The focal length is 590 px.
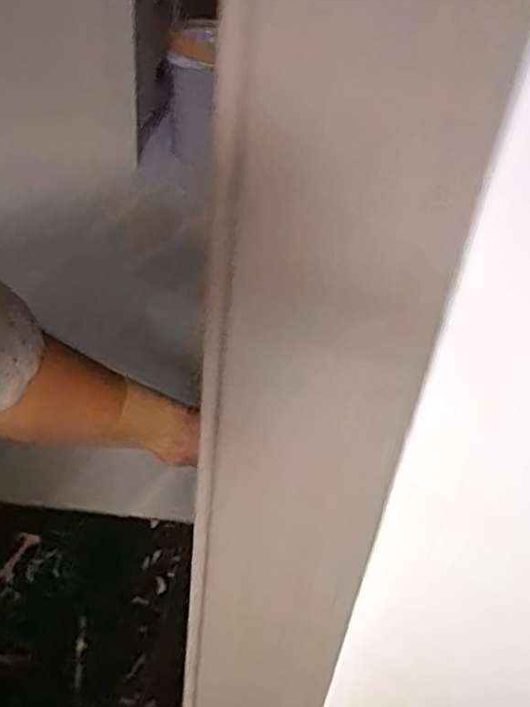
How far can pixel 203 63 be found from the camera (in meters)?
1.266

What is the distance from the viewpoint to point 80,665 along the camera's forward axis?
0.645 m

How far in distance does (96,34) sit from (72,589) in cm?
110.2

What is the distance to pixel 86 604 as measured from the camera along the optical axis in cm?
68.2

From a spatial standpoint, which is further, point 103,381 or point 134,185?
point 134,185

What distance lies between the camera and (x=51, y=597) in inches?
26.83

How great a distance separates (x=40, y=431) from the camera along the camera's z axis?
47.3 centimetres

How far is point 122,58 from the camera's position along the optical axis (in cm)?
127.1

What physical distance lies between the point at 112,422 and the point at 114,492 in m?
0.278

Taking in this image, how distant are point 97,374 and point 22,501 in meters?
0.318

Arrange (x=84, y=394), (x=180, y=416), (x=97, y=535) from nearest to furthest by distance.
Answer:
(x=84, y=394)
(x=180, y=416)
(x=97, y=535)

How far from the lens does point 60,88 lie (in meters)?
1.313

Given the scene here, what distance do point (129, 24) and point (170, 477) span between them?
101.3 centimetres

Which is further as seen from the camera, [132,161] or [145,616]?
[132,161]

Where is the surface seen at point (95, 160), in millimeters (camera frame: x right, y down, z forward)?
(-413, -477, 1409)

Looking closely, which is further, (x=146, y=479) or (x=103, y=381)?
(x=146, y=479)

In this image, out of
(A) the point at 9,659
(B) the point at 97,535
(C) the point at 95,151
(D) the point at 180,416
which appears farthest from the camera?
(C) the point at 95,151

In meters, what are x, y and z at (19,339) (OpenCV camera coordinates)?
(-0.163, -0.015, 0.419)

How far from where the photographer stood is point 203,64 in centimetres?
127.0

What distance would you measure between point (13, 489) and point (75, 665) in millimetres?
198

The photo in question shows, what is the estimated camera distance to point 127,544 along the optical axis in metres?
0.723

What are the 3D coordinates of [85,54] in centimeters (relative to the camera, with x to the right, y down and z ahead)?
(-41.2, -68.2, 126.8)

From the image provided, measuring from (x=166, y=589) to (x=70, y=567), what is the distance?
0.103 m
